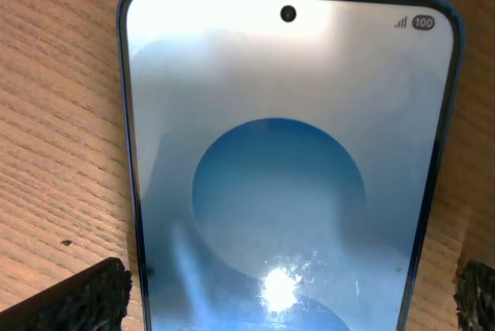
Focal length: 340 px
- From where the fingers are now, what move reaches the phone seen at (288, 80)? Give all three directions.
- 0 cm left, then 5 cm up, then 1 cm forward.
